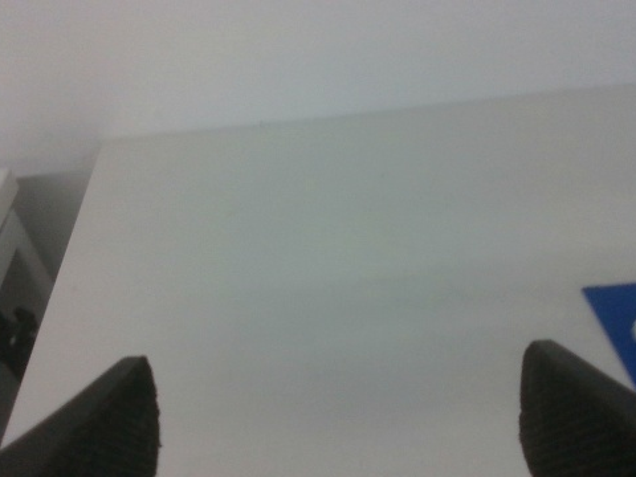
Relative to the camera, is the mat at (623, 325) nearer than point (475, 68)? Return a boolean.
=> true
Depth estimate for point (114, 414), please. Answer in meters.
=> about 0.098 m
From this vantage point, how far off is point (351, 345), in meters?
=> about 0.410 m
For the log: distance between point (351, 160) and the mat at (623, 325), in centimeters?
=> about 29.0 cm
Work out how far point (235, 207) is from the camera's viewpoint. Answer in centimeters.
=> about 54.6 cm
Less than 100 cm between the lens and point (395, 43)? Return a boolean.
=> true
